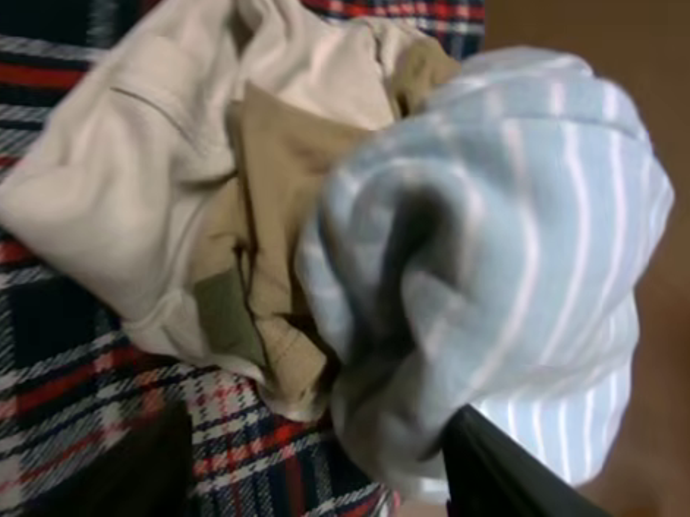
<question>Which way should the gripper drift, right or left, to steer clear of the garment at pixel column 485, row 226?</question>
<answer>left</answer>
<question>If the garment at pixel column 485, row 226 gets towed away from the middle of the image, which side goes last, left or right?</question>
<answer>left</answer>
